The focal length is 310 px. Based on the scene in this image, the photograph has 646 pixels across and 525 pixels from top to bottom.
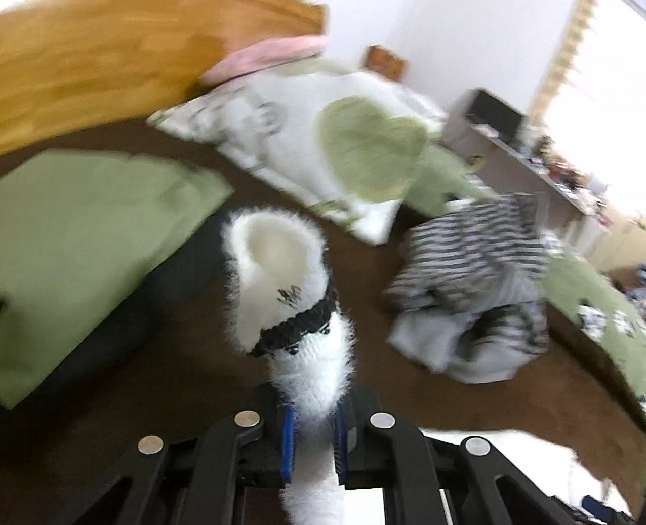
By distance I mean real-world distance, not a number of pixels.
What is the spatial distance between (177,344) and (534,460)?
0.489m

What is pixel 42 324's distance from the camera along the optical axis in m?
0.133

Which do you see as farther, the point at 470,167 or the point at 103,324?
the point at 470,167

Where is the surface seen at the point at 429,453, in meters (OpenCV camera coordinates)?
(0.025, 0.043, 0.058)

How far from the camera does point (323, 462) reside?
95 mm

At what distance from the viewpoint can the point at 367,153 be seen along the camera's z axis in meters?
0.599

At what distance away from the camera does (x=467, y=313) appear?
15.47 inches

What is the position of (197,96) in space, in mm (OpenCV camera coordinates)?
(-372, -511, 796)

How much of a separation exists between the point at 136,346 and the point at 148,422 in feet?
0.249

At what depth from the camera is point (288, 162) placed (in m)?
0.608

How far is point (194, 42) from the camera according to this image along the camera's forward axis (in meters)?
0.664

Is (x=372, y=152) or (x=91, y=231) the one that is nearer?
(x=91, y=231)

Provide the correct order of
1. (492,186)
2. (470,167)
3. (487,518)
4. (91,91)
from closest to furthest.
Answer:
(487,518) < (91,91) < (470,167) < (492,186)

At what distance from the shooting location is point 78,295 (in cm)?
16.2

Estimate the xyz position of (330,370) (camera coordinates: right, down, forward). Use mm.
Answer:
(2, 30, 83)

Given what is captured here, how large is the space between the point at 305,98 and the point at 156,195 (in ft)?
1.493

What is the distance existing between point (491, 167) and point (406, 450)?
2064mm

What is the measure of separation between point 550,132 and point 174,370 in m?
2.197

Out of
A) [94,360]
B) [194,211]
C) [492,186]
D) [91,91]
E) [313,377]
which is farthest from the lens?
[492,186]

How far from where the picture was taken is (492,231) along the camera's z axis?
55.9 centimetres

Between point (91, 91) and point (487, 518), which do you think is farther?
point (91, 91)

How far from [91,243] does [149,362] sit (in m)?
0.135

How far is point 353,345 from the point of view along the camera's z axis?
380 mm
